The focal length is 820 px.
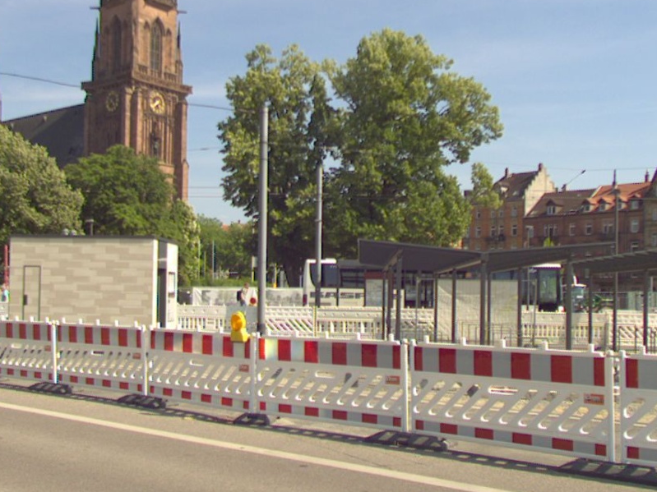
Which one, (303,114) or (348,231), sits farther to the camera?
(303,114)

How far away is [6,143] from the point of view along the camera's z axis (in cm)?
6931

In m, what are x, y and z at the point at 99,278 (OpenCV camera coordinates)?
(-5.65, 0.76, 19.80)

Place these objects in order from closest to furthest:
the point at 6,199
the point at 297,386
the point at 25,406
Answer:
the point at 25,406, the point at 297,386, the point at 6,199

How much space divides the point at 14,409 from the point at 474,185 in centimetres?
5588

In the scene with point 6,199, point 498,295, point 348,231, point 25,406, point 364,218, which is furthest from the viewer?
point 6,199

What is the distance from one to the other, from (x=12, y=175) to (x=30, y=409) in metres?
64.6

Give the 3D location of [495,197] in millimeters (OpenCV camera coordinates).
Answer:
(12146, -3418, 61432)

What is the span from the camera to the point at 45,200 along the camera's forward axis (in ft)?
229

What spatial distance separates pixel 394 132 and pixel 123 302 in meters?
44.2

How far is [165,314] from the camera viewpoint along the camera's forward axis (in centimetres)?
2119

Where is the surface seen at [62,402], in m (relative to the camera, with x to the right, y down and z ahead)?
(-3.77, 2.16, 11.36)

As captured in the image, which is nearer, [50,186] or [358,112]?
[358,112]

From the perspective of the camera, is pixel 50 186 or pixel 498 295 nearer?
pixel 498 295

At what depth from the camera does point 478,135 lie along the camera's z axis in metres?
60.1

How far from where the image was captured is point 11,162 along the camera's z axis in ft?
226

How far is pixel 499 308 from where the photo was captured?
24475mm

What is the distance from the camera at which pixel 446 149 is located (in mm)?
60121

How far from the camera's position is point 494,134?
58.7 meters

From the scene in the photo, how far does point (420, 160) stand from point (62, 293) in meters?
42.8

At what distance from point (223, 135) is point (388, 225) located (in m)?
16.0

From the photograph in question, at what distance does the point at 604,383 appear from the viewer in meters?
7.43

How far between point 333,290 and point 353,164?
2891 cm
